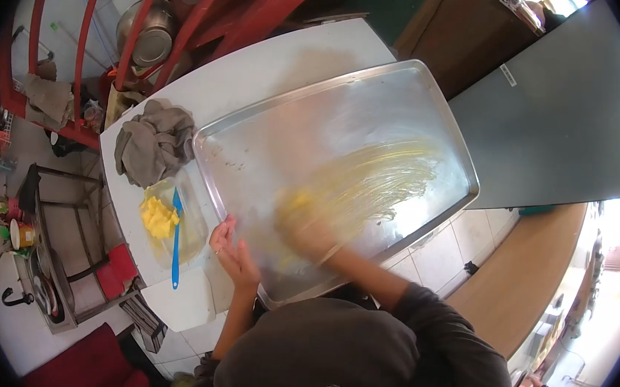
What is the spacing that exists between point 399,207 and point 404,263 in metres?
0.997

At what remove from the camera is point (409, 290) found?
33.1 centimetres

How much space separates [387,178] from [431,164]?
5.37 inches

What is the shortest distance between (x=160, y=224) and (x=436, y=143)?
0.638m

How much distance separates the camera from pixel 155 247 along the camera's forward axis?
1.230 ft

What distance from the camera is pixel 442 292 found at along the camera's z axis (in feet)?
4.105

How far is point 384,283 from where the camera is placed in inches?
13.53

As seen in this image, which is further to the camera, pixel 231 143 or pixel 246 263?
pixel 231 143

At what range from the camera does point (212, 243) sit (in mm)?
337

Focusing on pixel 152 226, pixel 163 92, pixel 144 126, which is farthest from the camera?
pixel 163 92

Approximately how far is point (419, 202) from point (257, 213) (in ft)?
1.185

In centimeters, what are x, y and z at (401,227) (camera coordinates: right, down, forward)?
(20.3, 7.7, 47.2)

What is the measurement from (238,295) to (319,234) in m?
0.181

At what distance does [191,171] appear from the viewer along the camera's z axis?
420 millimetres

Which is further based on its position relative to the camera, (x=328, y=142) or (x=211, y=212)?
(x=328, y=142)

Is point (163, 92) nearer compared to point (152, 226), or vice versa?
point (152, 226)

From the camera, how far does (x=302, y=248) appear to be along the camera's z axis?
401 mm

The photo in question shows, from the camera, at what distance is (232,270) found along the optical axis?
337 mm

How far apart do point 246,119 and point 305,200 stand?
204mm

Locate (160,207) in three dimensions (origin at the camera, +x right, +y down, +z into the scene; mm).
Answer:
(-294, 29, 375)

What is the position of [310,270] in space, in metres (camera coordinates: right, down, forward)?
(0.001, 0.152, 0.434)

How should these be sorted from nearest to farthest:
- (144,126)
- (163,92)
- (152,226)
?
(144,126)
(152,226)
(163,92)

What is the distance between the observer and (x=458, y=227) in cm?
135.3
